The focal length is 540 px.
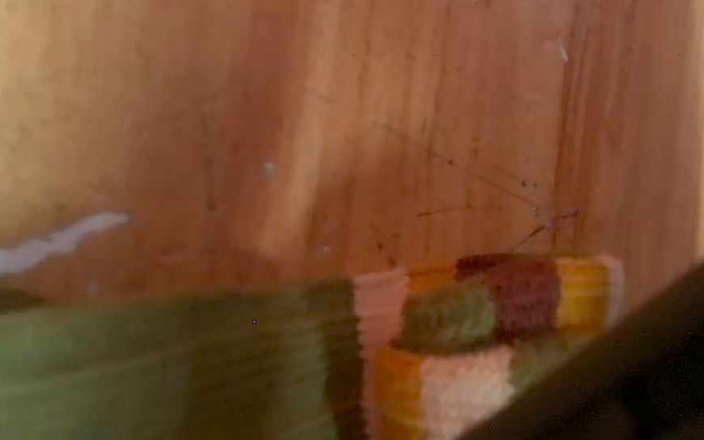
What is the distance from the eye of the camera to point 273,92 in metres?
0.092

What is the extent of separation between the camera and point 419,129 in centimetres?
9.9

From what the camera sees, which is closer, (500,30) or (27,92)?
(27,92)

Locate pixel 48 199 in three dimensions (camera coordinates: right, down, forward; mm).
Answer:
(-36, -2, 84)

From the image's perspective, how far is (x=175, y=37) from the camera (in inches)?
3.49

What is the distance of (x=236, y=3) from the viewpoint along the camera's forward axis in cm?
9.1

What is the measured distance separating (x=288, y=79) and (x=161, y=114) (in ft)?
0.060

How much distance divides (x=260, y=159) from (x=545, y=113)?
56 millimetres

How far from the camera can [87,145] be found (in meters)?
0.085

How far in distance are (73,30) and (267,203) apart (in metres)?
0.030

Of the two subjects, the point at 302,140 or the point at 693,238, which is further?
the point at 693,238

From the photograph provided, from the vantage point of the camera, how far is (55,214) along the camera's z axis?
3.30 inches

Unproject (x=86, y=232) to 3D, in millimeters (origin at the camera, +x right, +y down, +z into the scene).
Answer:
(-32, 2, 85)

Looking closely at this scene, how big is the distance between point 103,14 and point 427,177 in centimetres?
5.0

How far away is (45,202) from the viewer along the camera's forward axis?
0.274 ft

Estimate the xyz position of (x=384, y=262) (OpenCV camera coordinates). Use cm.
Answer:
(0.6, 0.7, 9.6)

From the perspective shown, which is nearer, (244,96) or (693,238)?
(244,96)

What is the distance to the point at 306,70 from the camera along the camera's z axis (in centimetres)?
9.4

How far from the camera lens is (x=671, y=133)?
0.387ft
